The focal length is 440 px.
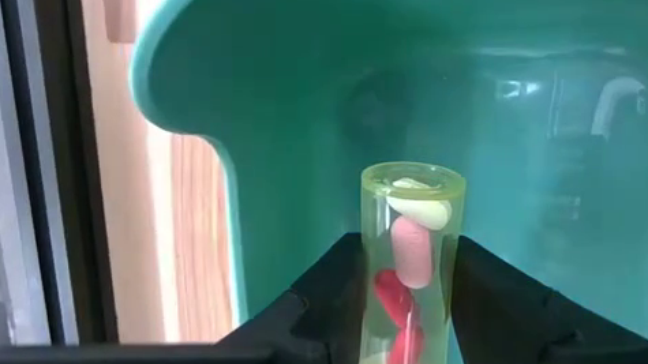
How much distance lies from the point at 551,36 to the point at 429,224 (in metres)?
0.085

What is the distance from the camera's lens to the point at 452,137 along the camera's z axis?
149 mm

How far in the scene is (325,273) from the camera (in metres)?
0.082

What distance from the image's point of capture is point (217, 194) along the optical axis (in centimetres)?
18.5

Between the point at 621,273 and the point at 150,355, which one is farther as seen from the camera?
the point at 621,273

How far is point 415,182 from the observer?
0.092 m

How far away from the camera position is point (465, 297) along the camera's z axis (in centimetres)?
8.6

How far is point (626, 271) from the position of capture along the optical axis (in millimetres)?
144

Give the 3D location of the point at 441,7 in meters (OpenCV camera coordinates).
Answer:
(0.034, -0.051, 0.126)

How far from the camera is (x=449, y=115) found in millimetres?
148

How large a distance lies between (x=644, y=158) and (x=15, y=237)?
257 mm

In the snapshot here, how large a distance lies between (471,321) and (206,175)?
12.9cm

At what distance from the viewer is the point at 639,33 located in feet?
0.402

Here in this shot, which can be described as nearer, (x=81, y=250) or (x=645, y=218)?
(x=645, y=218)

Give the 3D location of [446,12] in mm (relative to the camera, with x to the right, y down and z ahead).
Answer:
(37, -50, 128)

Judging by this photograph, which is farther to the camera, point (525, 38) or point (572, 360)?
point (525, 38)

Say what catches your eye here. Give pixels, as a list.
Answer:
- small clear yellow-green bottle (407, 220)
